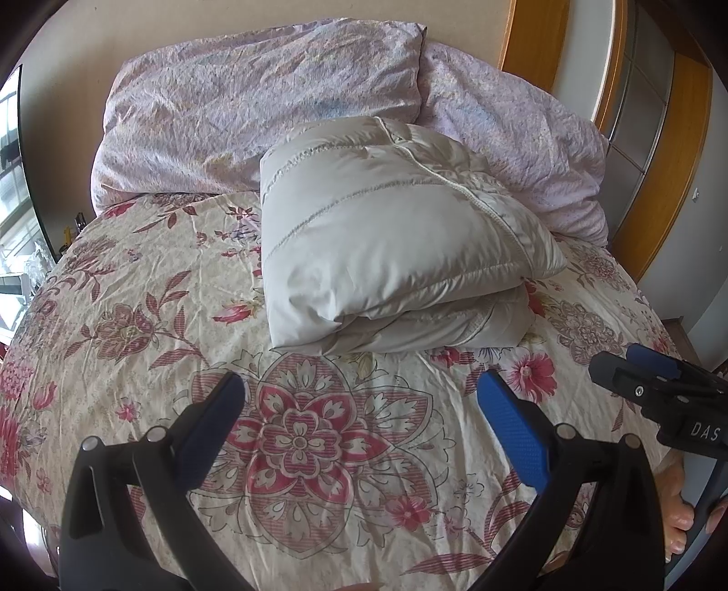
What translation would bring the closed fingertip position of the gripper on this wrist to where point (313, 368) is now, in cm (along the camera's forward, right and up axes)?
(8.3, -3.9, -2.1)

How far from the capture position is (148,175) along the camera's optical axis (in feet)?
1.11

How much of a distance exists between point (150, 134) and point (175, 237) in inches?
9.28

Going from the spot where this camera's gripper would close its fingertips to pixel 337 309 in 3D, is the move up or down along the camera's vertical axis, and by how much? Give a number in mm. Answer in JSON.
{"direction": "up", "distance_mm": 27}

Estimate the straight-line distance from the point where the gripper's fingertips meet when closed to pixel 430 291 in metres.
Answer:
0.08

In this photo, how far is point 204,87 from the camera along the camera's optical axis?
0.31m

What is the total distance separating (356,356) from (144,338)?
7.81 inches

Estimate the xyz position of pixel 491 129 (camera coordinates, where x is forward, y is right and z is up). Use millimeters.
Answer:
(394, 228, 298)

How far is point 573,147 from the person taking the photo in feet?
1.38

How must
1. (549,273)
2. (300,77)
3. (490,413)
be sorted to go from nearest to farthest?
(490,413), (549,273), (300,77)

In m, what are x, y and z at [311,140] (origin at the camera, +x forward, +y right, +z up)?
(0.259, -0.054, 0.165)

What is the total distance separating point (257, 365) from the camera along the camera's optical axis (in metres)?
0.21

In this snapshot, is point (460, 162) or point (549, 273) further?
point (460, 162)

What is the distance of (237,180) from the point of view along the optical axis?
1.256 ft

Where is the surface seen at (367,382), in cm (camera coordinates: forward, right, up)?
(21.1, 0.4, -6.6)

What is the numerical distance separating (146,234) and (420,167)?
37.1 cm

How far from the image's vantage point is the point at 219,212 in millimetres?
355

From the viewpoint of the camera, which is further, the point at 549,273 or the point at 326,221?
the point at 549,273

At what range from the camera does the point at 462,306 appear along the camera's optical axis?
0.728 ft

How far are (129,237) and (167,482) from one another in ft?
1.32

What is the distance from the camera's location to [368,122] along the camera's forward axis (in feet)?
0.96

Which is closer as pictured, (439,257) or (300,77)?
(439,257)

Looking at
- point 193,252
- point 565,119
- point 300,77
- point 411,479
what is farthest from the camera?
point 565,119

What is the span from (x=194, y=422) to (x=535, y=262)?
0.28m

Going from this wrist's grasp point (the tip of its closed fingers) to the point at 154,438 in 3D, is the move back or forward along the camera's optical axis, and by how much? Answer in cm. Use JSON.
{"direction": "back", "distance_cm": 7.3}

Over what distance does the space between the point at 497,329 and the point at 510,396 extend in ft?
0.53

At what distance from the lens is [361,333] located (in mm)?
201
